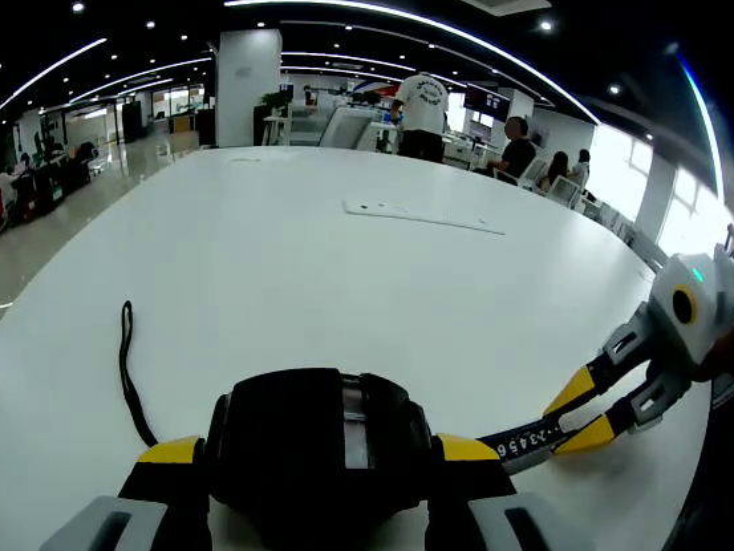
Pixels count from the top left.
**Is point x=357, y=194 or is point x=224, y=515 the farther one from the camera?**
point x=357, y=194

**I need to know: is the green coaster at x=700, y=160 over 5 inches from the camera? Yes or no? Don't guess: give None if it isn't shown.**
None

